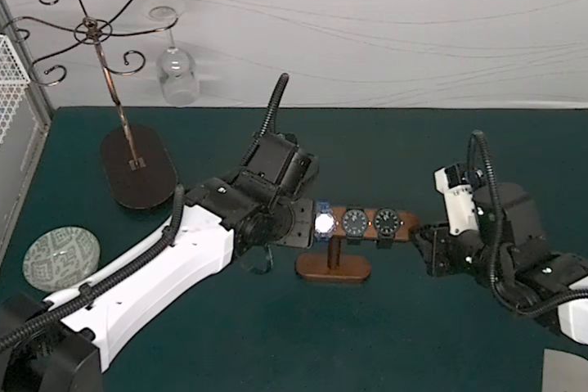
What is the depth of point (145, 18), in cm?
91.4
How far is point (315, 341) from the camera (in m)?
0.93
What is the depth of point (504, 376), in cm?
89.4
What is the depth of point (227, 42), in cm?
116.8
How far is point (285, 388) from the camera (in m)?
0.89
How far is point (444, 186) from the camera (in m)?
0.80
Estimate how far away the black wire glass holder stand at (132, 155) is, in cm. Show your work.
Endpoints: (99, 155), (166, 155)
True size ≈ 12.7 cm
Apparent size = 166 - 99 = 67 px
Focal length ≈ 600 px
Distance = focal length * true size / apparent size = 600 * 12.7 / 67 = 113.7 cm
